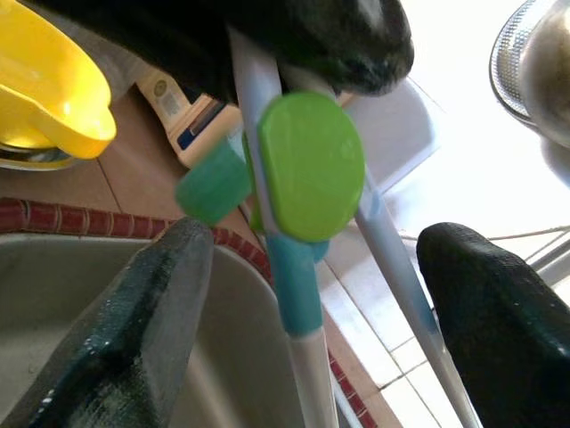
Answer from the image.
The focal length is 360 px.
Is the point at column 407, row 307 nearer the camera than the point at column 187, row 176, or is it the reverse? the point at column 407, row 307
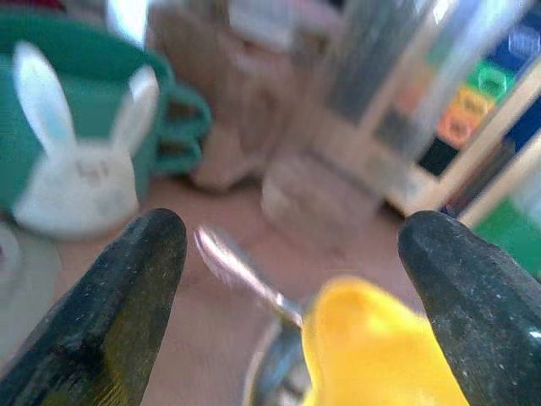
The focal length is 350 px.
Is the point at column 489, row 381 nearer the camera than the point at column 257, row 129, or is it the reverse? the point at column 489, row 381
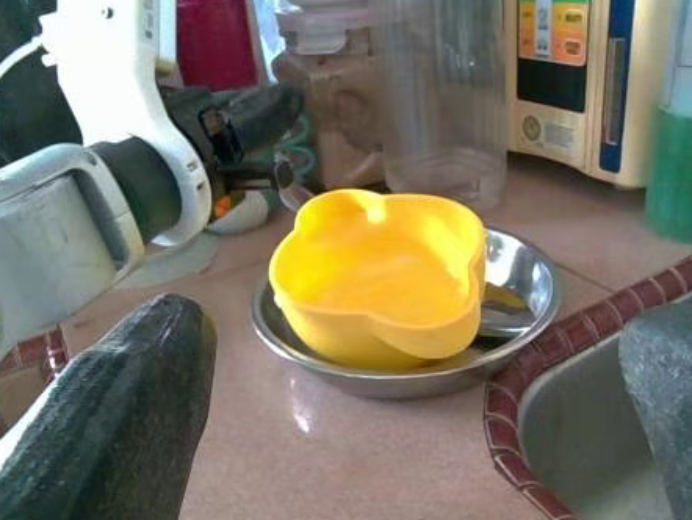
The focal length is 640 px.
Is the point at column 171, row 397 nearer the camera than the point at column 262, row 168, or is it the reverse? the point at column 171, row 397
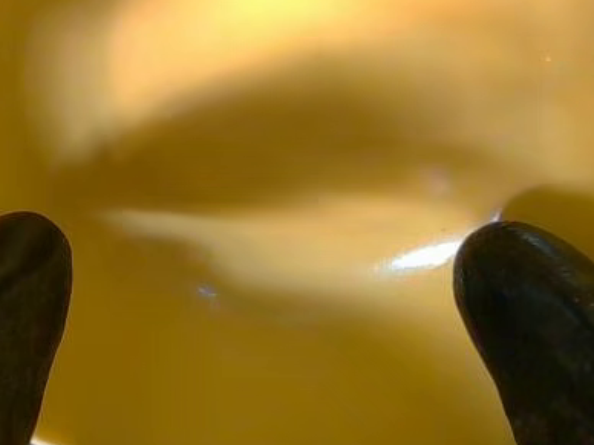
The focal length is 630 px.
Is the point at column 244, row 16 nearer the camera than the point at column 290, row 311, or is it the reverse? the point at column 244, row 16
